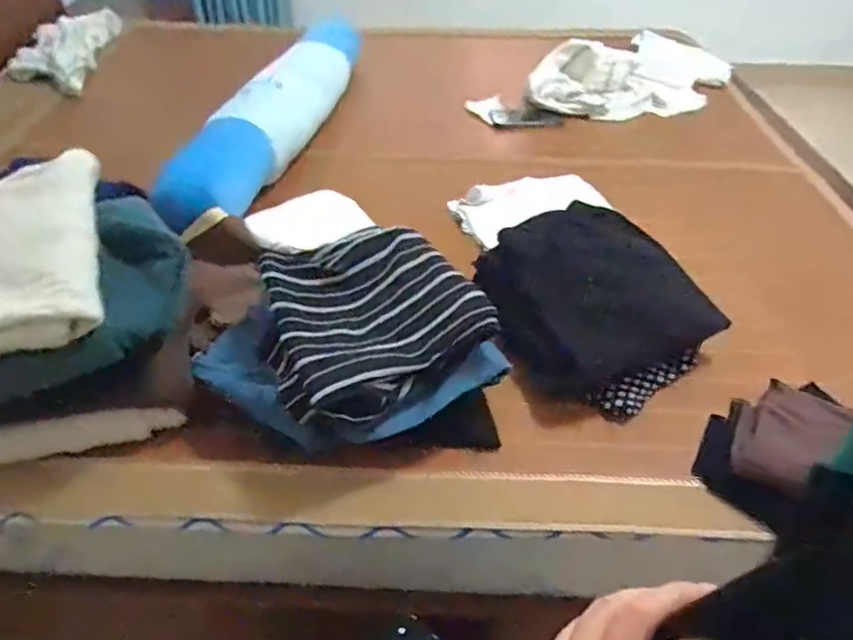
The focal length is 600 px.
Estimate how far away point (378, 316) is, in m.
0.716
